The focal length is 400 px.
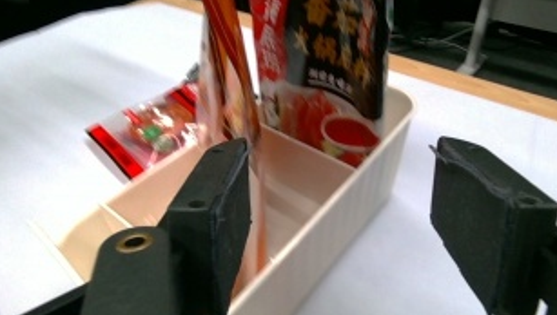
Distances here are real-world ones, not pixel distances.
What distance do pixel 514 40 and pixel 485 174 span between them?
2.217 meters

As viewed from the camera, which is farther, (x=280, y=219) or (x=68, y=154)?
(x=68, y=154)

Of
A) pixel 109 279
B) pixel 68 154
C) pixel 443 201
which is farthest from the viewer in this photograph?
pixel 68 154

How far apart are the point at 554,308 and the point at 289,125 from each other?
10.12 inches

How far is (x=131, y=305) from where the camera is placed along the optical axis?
56 millimetres

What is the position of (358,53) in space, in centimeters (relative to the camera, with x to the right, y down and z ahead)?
(4.8, -6.2, 23.0)

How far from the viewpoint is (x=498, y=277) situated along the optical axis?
0.071 m

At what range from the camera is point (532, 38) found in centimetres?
183.1

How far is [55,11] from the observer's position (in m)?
1.329

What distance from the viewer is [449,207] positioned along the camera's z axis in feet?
0.292

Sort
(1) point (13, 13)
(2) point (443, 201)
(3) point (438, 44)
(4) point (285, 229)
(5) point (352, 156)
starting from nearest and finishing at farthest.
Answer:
1. (2) point (443, 201)
2. (5) point (352, 156)
3. (4) point (285, 229)
4. (1) point (13, 13)
5. (3) point (438, 44)

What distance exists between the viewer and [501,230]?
7.0cm

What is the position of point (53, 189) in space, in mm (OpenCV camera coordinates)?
(-199, 28, 366)

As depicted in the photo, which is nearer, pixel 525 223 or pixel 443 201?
pixel 525 223

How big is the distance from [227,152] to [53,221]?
0.988ft

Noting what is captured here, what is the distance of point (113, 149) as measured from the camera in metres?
0.384

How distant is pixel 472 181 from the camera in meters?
0.079

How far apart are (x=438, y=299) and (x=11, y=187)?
1.211 ft

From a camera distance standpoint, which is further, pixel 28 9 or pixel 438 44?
pixel 438 44

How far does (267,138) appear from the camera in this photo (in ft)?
1.051

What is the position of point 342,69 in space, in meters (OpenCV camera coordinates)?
(0.042, -0.058, 0.254)

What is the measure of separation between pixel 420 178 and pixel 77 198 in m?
0.300

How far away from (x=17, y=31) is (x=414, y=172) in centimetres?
136.9
